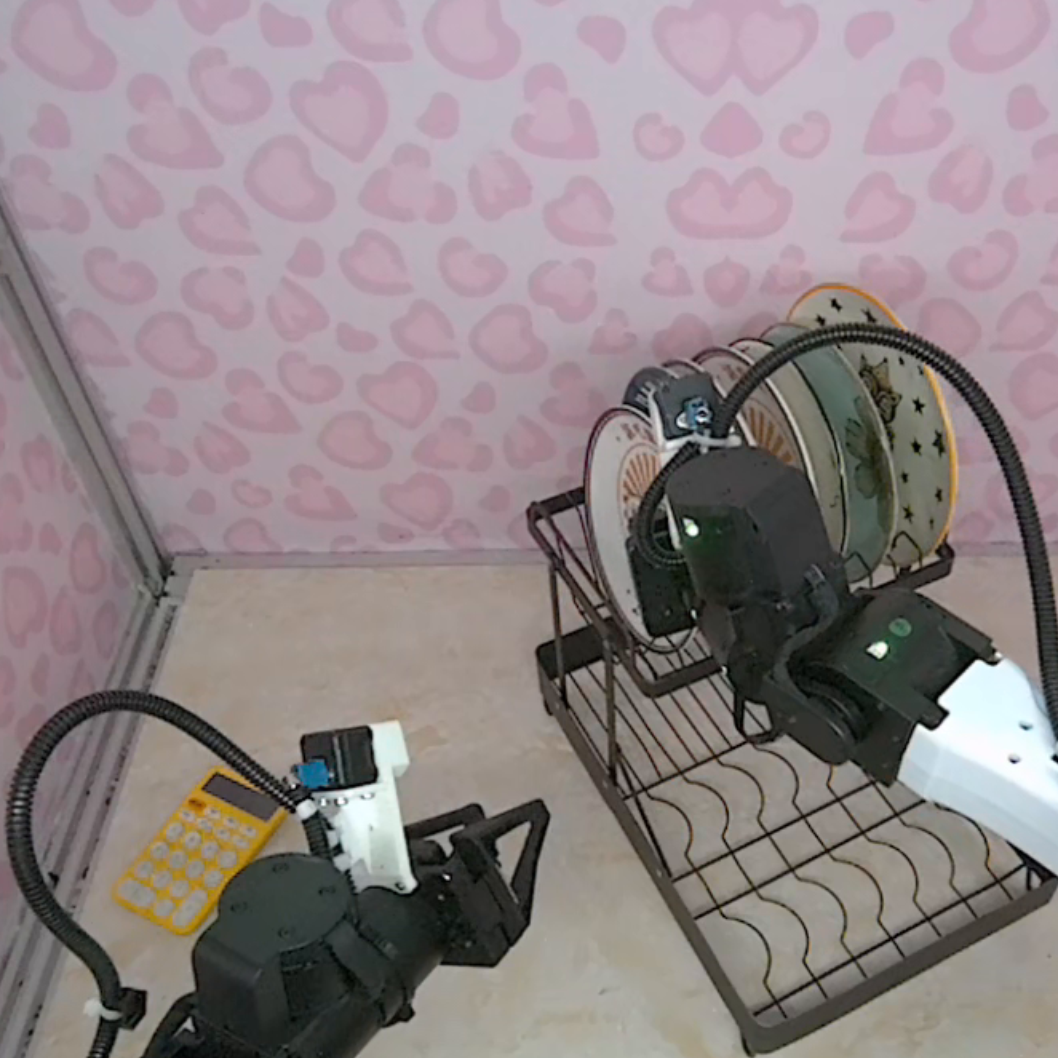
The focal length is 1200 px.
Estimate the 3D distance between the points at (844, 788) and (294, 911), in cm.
58.6
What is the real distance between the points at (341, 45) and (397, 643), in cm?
52.7
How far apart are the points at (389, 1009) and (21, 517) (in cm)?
68.5
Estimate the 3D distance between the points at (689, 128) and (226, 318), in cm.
43.6
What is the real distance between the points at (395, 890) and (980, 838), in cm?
54.5
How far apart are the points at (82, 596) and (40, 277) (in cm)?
30.0
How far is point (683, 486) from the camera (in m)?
0.58
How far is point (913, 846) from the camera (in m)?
1.00
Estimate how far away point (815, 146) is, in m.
0.95
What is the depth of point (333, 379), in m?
1.10
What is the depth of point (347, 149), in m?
0.95
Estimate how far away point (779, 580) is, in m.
0.56
